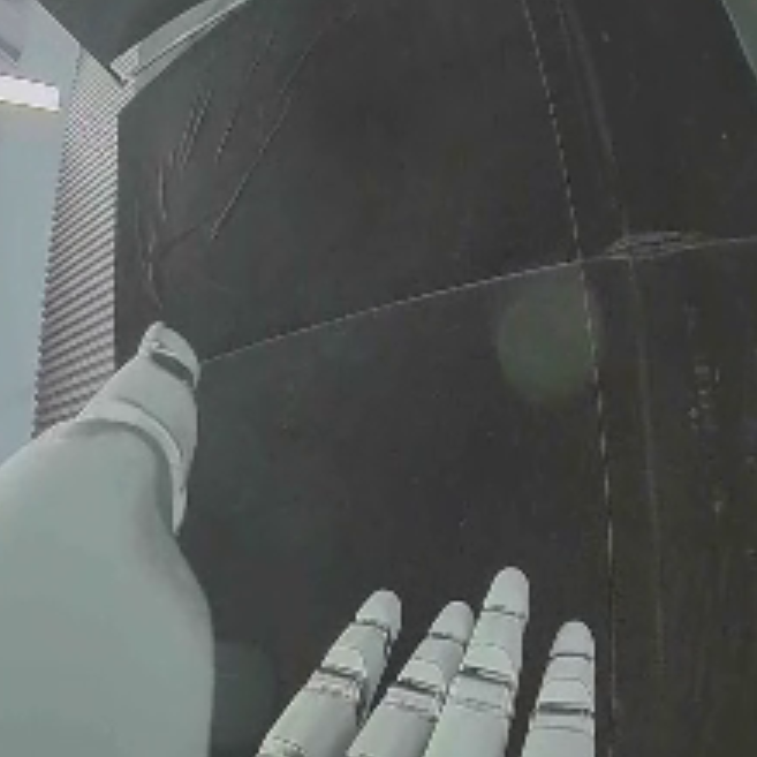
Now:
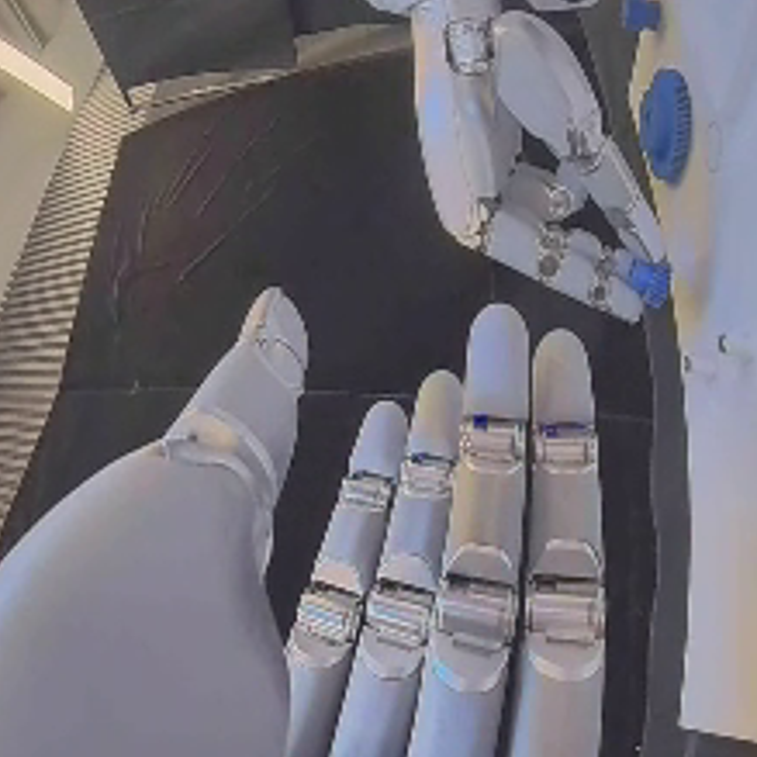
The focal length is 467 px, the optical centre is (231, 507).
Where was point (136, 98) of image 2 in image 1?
[122, 69]
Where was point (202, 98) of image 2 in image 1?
[190, 40]
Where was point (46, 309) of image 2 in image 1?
[85, 314]
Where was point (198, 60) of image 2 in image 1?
[176, 2]
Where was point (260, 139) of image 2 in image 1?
[262, 59]
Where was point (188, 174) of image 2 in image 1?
[196, 123]
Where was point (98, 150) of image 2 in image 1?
[98, 137]
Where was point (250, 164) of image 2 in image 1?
[258, 88]
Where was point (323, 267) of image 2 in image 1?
[364, 169]
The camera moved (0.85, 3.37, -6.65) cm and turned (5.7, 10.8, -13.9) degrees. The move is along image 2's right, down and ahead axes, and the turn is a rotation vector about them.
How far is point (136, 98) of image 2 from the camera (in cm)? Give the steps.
Same point in image 1: (122, 69)
Lens distortion: too large to triangulate
Depth ≈ 136.9 cm
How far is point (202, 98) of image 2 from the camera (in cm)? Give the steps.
Same point in image 1: (190, 40)
Lens distortion: too large to triangulate
Depth ≈ 119.5 cm
